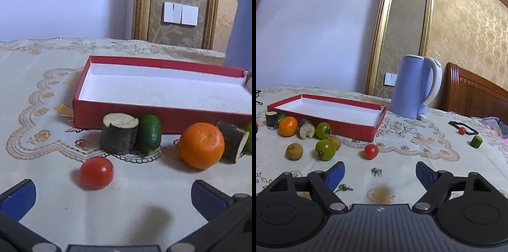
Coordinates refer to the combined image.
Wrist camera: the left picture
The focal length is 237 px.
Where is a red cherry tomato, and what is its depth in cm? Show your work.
Location: (96, 173)
Endpoints: (79, 172), (114, 172)
Size in pixels = 114 - 79 = 35 px
Actual size ≈ 2.7 cm
Distance = focal length × actual size / size in pixels = 237 × 2.7 / 35 = 18.3 cm
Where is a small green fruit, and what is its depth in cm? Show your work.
Location: (149, 132)
Endpoints: (146, 155), (152, 114)
Size in pixels = √((152 - 146)² + (155 - 114)²) = 41 px
Actual size ≈ 4.1 cm
Distance = focal length × actual size / size in pixels = 237 × 4.1 / 41 = 23.7 cm
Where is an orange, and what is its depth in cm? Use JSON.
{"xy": [201, 145], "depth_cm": 19.8}
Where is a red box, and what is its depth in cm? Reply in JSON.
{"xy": [183, 118], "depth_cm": 24.6}
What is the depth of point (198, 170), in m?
0.210
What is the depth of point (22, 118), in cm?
27.4
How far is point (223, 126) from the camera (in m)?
0.224
